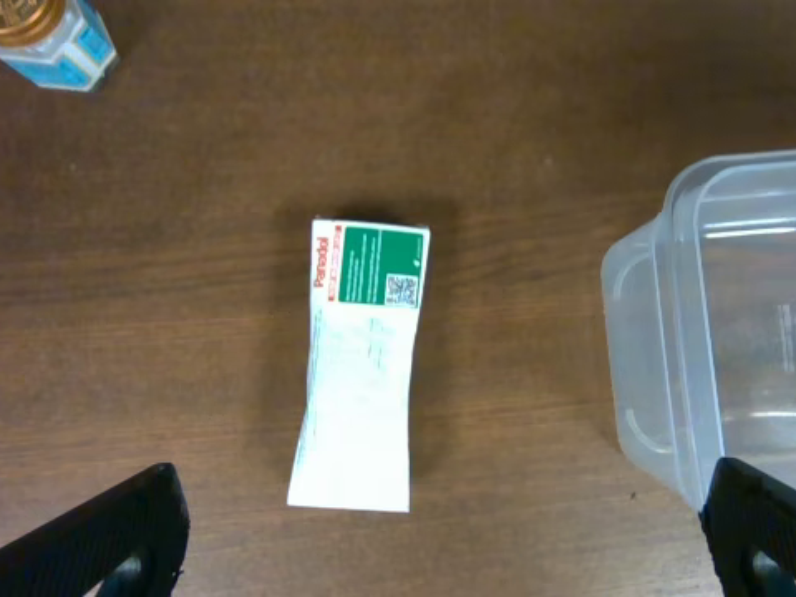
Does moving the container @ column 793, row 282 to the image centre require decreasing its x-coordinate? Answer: yes
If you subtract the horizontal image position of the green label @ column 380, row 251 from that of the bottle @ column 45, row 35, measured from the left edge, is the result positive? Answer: no
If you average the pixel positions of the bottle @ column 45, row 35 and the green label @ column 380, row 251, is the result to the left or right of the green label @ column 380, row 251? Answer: left
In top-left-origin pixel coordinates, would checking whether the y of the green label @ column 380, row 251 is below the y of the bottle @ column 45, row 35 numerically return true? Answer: no
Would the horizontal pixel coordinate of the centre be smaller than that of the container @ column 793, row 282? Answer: yes
